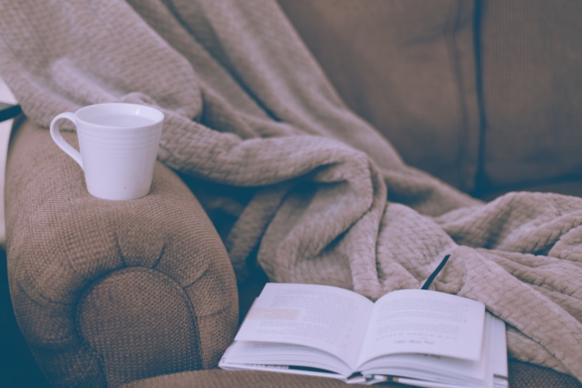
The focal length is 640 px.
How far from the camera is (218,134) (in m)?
1.00

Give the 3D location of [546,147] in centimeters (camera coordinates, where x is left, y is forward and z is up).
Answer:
(-57, 144, 10)

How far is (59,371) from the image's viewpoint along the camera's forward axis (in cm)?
76

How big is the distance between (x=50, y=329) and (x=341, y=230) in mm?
463

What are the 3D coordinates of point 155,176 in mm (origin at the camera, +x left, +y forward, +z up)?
(187, 877, 24)

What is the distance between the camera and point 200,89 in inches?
43.1

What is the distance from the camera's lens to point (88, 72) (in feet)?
3.56

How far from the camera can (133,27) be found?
1.07 metres

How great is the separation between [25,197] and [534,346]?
67cm

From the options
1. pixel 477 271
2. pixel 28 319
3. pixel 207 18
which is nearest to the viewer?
pixel 28 319

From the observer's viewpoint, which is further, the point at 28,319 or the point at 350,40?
the point at 350,40

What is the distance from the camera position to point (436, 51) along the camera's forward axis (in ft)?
4.57

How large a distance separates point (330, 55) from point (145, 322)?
80 centimetres

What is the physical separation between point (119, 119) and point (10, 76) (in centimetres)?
32

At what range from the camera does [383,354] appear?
2.38 feet

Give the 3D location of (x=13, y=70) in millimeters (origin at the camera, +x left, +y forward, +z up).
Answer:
(450, 1028, 200)

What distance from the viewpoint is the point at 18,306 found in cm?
74

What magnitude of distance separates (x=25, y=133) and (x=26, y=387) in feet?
1.72

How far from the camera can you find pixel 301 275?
3.18ft

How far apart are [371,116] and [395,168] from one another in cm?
18

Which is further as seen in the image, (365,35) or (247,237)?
(365,35)

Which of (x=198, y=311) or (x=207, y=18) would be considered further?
(x=207, y=18)

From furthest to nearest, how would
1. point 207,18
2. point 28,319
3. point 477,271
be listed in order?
point 207,18
point 477,271
point 28,319
